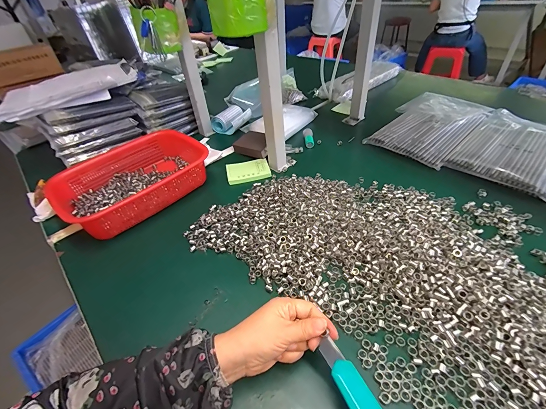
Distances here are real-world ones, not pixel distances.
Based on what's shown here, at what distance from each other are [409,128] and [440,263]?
433mm

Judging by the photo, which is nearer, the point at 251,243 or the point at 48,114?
the point at 251,243

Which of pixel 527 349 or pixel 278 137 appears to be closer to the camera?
pixel 527 349

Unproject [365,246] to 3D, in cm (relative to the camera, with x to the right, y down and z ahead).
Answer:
(14.3, 6.5, 42.1)

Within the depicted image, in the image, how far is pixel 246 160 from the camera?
667 mm

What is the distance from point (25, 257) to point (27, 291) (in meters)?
0.24

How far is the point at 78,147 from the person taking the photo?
25.10 inches

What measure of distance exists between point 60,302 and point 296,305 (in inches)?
66.69

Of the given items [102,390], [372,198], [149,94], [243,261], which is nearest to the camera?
[102,390]

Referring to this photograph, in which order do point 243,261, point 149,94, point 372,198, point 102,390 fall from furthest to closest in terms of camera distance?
point 149,94 → point 372,198 → point 243,261 → point 102,390

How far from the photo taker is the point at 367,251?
41.6 cm

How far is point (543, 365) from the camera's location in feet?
0.96

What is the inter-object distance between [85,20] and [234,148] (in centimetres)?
164.9

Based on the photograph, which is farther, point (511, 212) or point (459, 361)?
point (511, 212)

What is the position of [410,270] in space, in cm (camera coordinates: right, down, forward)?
(18.9, 9.1, 37.7)

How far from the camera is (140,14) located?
21.93 inches

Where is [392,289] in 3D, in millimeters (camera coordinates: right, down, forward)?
(162, 116, 373)

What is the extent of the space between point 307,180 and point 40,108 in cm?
61.0

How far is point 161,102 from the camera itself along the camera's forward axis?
2.328ft

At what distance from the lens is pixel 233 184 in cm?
60.4

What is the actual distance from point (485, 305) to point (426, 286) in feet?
0.21

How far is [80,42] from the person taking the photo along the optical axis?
1817 mm

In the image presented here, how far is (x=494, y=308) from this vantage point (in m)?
0.33
